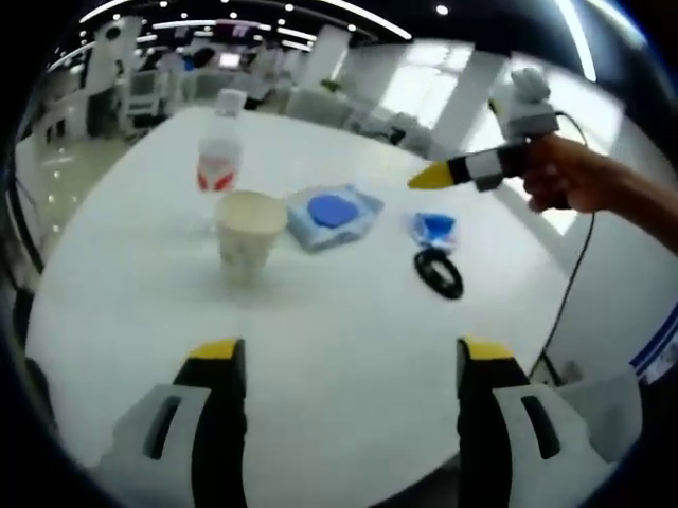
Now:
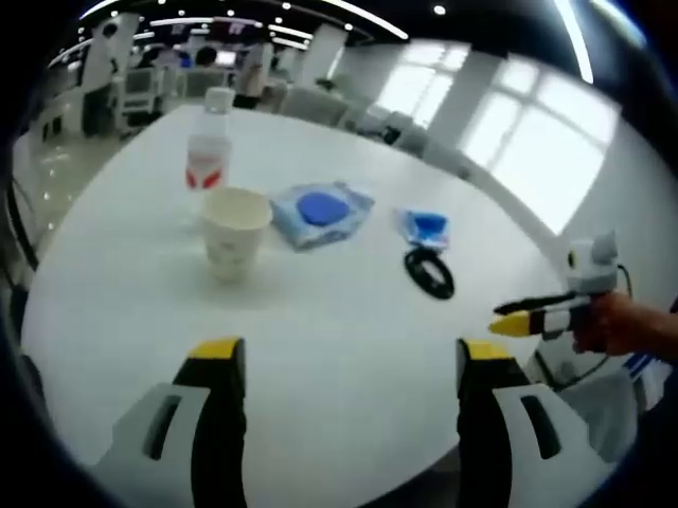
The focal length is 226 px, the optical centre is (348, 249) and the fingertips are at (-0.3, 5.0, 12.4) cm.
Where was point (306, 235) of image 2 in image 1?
[317, 237]
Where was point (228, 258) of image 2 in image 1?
[241, 262]
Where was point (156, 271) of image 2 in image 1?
[167, 275]
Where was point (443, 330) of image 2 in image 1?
[450, 330]
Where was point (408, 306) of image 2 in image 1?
[416, 307]
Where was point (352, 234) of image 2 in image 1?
[362, 236]
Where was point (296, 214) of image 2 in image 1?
[306, 216]
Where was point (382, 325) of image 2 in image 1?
[393, 326]
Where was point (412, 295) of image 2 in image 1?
[421, 296]
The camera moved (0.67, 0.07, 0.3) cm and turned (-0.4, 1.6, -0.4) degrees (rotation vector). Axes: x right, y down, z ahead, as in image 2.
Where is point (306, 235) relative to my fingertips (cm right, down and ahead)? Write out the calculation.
Match in image 1: (317, 237)
Lens distortion: small
With the camera's turn undone = (317, 237) rotated by (0.4, -1.6, 0.4) degrees = (311, 235)
Shift in x = 311 − 306 = 5 px, too small to triangulate
Depth by eye ≈ 30.9 cm
Right of the camera = (x − centre x) × depth ÷ focal length = (306 − 348) × 30.9 ÷ 226 = -5.7 cm
Down from the camera = (y − centre y) × depth ÷ focal length = (235 − 249) × 30.9 ÷ 226 = -1.9 cm
From the fingertips = (right, down, depth) − fingertips = (-5.7, -1.9, 30.9) − (-0.3, 5.0, 12.4) = (-5.4, -6.9, 18.5) cm
Would closing now pinch that exact spot? no
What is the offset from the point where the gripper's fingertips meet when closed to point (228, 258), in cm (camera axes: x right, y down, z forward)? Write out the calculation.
Match in image 1: (241, 262)
Lens distortion: small
With the camera's turn undone = (241, 262) rotated by (0.4, -1.6, 0.4) degrees = (233, 260)
Shift in x = 233 − 228 = 5 px, too small to triangulate
Depth by eye ≈ 19.6 cm
Right of the camera ≈ -11.6 cm
Down from the camera ≈ 0.9 cm
From the fingertips = (right, down, depth) − fingertips = (-11.6, 0.9, 19.6) − (-0.3, 5.0, 12.4) = (-11.3, -4.1, 7.2) cm
Would closing now pinch that exact spot? no
